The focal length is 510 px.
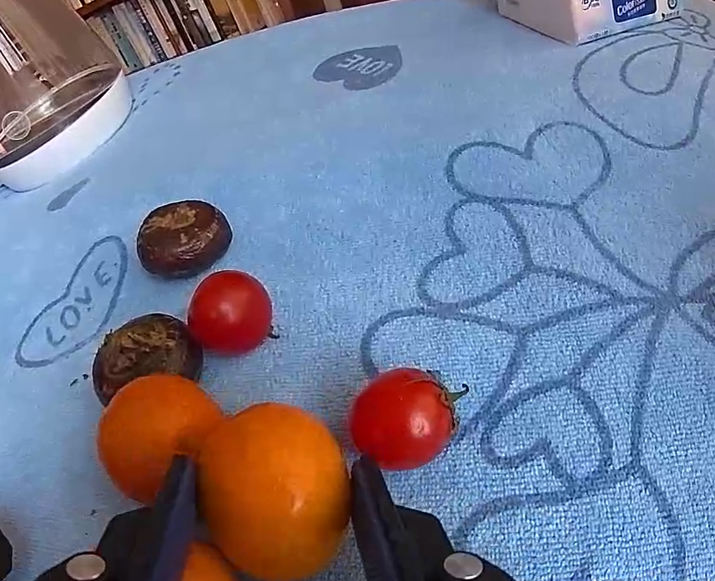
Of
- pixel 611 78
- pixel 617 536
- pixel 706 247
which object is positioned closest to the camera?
pixel 617 536

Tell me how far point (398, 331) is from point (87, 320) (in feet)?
0.473

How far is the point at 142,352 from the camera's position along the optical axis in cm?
16.0

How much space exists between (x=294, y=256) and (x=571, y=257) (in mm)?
107

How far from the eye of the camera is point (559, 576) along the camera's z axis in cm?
10.3

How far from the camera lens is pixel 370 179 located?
0.228 meters

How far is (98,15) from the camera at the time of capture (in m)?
1.147

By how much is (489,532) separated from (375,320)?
0.265 ft

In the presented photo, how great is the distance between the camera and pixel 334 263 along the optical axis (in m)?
0.197

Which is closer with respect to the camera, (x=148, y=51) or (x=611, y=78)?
(x=611, y=78)

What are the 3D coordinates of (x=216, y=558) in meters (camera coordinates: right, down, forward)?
(-0.031, 0.062, 0.104)

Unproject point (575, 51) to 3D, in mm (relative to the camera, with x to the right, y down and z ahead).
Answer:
(141, -151, 278)

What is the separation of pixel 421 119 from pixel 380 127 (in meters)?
0.022

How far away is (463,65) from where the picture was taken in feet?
0.952

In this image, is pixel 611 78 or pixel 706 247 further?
pixel 611 78

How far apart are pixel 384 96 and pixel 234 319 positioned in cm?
18.0

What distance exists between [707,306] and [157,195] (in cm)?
26.7

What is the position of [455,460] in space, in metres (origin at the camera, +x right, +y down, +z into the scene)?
(0.028, 0.045, 0.132)

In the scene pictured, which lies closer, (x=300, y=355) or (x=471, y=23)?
(x=300, y=355)

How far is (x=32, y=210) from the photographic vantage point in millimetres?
309

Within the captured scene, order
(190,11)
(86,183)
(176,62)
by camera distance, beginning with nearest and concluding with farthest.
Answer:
(86,183) → (176,62) → (190,11)

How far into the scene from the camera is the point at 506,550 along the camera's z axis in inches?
4.41

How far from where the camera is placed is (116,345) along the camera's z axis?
16.2cm
